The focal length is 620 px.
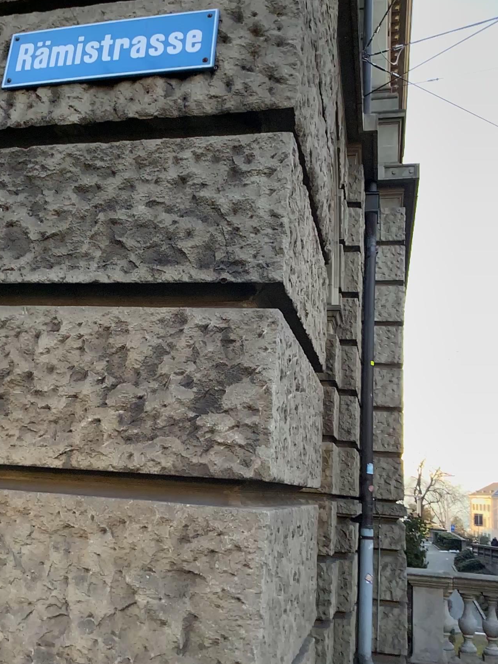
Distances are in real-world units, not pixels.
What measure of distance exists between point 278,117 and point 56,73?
727mm

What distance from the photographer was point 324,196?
5.66 ft

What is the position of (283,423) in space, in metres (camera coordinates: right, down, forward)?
(0.10, 0.26, 1.75)

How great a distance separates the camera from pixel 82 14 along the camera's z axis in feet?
6.55

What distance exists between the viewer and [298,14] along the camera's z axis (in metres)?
1.80

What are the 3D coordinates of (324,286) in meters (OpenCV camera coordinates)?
(0.21, -0.13, 1.75)

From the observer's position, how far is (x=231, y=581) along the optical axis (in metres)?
1.44

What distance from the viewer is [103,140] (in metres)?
1.88

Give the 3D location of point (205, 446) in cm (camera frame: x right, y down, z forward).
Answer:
(-11, 28, 153)

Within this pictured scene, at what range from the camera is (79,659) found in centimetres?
147

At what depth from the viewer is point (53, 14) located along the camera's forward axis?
204 centimetres

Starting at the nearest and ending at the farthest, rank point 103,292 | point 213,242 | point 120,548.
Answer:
1. point 120,548
2. point 213,242
3. point 103,292

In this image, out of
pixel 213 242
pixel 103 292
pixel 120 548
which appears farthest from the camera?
pixel 103 292

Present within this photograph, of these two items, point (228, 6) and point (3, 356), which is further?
point (228, 6)

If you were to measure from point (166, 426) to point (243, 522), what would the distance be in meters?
0.31

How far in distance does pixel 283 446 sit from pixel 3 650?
871 millimetres

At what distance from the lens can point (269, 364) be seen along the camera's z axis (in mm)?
1636

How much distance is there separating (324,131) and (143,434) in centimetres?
97

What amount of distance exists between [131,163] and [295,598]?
141 centimetres

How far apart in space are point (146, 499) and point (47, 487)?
0.30 metres

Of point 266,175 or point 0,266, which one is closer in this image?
point 266,175

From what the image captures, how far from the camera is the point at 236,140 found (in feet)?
5.70
